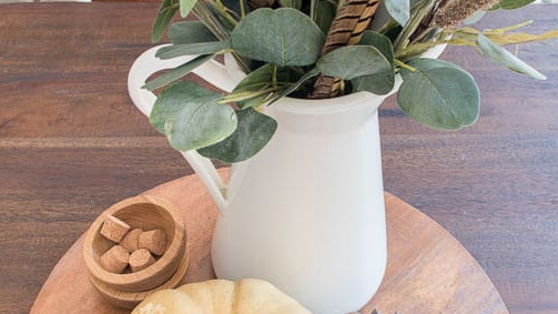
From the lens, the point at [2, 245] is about 1.018 m away.
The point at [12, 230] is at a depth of 1.032 m.
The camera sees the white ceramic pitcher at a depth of 0.832 m.
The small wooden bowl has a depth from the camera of 0.953 m.
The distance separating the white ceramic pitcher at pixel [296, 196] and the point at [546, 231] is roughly 0.324 m.
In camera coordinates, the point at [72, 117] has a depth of 1.153 m.
